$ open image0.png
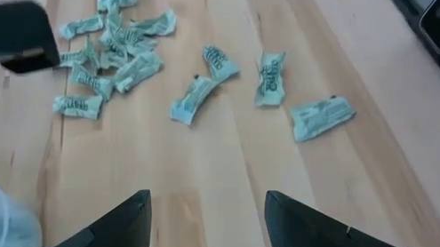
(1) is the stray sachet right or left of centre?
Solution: right
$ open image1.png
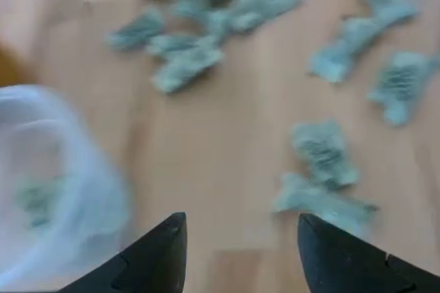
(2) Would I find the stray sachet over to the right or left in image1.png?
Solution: right
